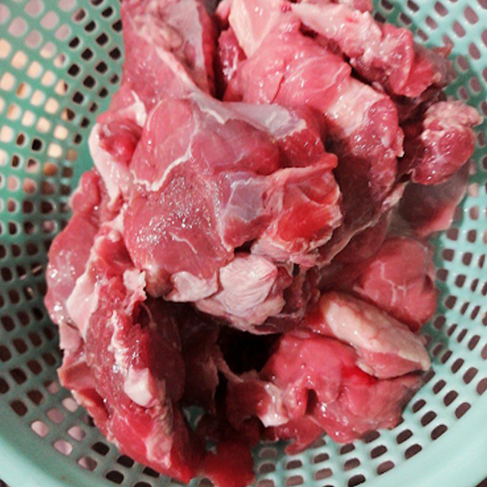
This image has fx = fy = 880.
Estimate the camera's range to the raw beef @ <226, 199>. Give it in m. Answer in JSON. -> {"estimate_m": 0.382}
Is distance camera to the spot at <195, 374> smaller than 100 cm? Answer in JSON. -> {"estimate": true}
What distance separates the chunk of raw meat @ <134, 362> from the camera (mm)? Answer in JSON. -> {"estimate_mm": 397}
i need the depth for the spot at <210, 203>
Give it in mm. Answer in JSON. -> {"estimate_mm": 388}
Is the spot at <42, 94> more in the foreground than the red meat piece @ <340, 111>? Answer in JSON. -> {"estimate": false}
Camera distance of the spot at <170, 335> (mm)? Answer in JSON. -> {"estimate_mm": 423}
